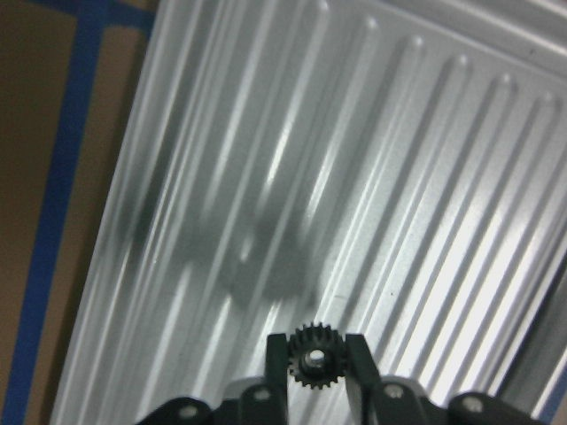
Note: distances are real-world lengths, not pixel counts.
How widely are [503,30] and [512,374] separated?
150 millimetres

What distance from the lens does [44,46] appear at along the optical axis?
0.15 metres

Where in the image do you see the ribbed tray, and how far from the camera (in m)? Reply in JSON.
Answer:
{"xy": [267, 133], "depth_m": 0.160}

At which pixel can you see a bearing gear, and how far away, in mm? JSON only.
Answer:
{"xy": [310, 357], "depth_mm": 149}

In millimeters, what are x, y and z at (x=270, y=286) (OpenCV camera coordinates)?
(-6, 31, 173)

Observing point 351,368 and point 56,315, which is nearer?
point 351,368

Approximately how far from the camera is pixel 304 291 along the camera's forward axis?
175mm

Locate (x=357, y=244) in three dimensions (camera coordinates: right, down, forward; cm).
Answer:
(3.0, 1.3, 17.2)

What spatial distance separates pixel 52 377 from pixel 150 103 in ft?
0.41

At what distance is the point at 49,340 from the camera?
17.5 cm

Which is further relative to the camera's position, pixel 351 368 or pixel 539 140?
pixel 539 140

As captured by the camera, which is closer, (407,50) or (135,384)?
(407,50)

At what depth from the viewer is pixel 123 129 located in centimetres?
15.9

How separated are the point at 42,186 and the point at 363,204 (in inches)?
5.04

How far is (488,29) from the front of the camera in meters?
0.16

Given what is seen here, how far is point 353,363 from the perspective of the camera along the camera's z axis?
137mm

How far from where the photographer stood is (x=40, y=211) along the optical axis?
16.4 centimetres

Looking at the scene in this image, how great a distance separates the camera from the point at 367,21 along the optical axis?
0.15 metres

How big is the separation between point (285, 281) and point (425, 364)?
7.6 centimetres
